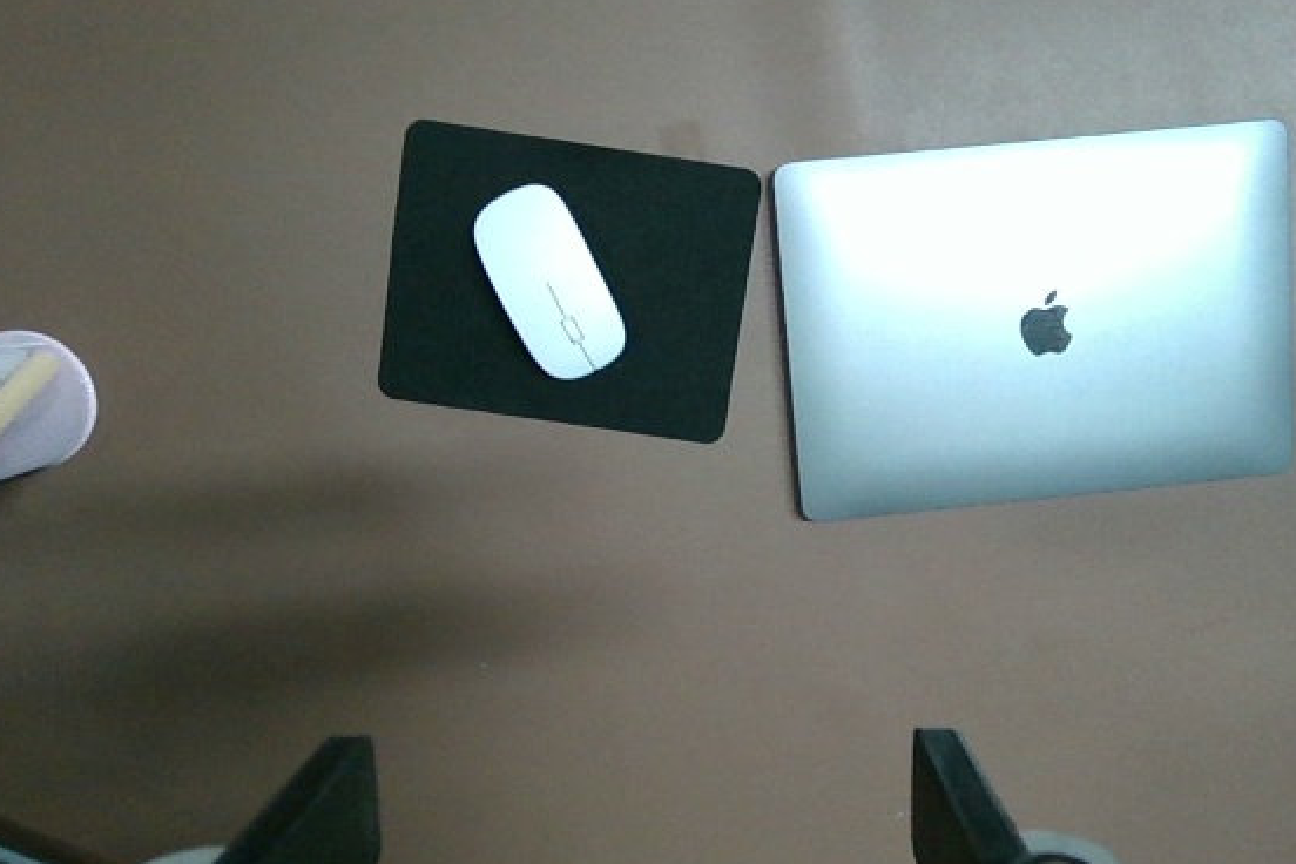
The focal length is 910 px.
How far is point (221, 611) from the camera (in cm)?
54.8
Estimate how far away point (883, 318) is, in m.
0.531
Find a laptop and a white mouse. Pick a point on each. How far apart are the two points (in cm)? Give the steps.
Laptop: pixel (1041, 318), depth ≈ 53.4 cm
White mouse: pixel (529, 245), depth ≈ 50.5 cm
Difference across the image ≈ 29.7 cm
Depth difference = 53.4 - 50.5 = 2.9 cm
Distance = √(difference across the image² + depth difference²) = √(29.7² + 2.9²) = 29.8 cm
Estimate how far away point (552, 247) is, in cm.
50.6
